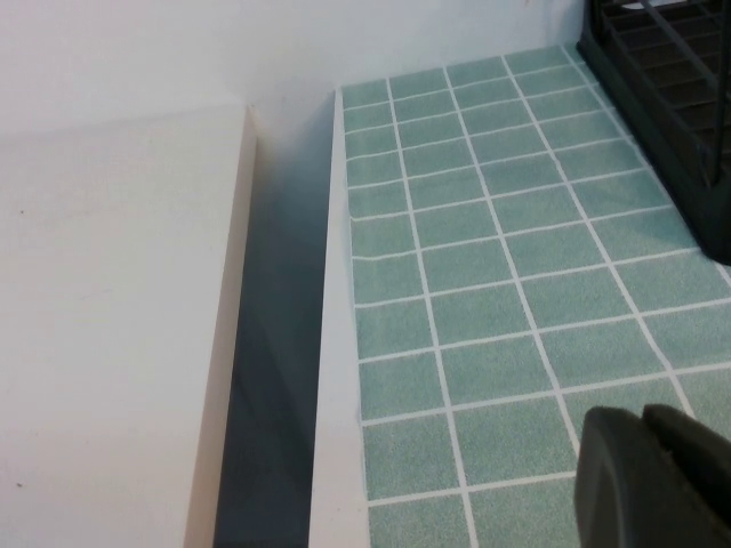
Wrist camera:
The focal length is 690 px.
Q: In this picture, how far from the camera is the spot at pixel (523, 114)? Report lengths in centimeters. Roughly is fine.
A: roughly 55 cm
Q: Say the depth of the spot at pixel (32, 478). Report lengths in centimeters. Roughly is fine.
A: roughly 35 cm
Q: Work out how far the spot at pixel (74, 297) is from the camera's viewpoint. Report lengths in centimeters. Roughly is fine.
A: roughly 45 cm
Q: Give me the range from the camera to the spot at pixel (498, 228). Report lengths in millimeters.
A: roughly 452 mm
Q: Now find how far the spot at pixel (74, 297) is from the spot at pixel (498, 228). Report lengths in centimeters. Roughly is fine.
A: roughly 28 cm
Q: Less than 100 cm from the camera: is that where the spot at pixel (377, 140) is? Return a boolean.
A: true
